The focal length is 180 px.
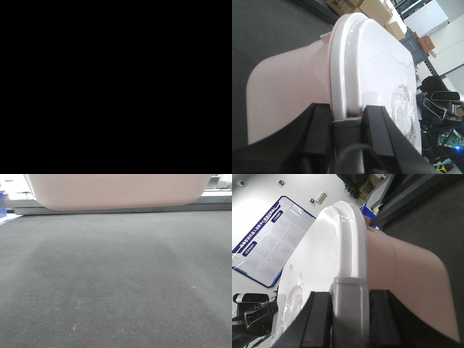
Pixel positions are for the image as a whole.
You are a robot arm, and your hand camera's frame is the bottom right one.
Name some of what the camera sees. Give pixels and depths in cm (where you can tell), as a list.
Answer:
- blue bin [371,210]
- lid [326,254]: 14.3 cm

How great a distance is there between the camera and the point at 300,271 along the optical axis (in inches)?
7.66

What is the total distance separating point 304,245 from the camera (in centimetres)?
21.3

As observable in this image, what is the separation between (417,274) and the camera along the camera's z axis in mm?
142

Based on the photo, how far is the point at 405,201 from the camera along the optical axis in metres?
0.853

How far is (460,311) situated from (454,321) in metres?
0.219

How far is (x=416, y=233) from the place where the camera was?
729 millimetres

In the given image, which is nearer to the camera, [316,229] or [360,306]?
[360,306]

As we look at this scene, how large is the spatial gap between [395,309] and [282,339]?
0.051m

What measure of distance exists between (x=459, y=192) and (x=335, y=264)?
644 millimetres

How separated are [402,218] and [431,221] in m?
0.220

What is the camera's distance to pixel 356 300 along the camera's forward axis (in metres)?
0.097

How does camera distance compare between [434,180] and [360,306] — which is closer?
[360,306]

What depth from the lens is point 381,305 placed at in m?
0.092

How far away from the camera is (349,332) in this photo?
8.9 cm

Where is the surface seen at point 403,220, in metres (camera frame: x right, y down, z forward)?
(0.257, -0.158, 0.826)

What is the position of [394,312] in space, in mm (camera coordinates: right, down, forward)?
(22, 27, 85)

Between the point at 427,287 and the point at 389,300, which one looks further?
the point at 427,287
